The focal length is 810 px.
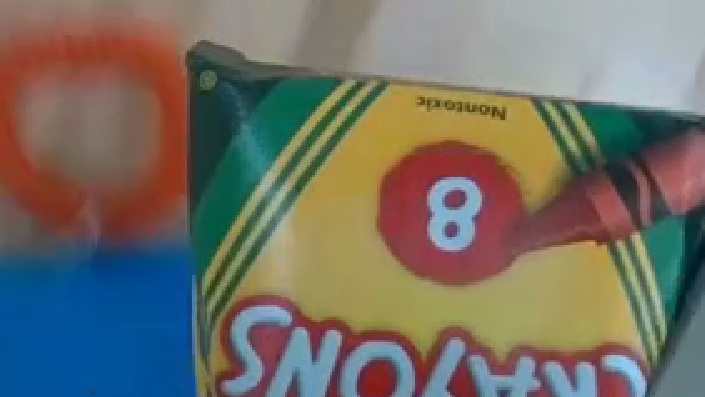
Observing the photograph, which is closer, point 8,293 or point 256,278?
point 256,278

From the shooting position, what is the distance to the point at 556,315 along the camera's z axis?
0.299 ft

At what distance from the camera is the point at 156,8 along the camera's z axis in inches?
7.65

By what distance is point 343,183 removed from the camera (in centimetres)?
9.3

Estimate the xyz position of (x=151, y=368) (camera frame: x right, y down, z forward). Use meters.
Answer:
(-0.055, 0.047, 0.219)

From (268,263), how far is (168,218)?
0.409ft

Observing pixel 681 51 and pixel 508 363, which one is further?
pixel 681 51

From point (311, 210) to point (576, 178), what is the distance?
0.102ft

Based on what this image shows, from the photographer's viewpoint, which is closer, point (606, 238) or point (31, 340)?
point (606, 238)

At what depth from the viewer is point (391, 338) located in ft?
0.290

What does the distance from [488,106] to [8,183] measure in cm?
13.8

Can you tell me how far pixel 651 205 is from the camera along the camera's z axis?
0.095 m

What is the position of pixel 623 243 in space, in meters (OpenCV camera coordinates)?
(0.031, 0.005, 0.094)

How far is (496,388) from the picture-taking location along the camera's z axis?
0.088 m

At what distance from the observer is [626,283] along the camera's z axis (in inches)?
3.65

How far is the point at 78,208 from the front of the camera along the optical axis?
20.0 centimetres
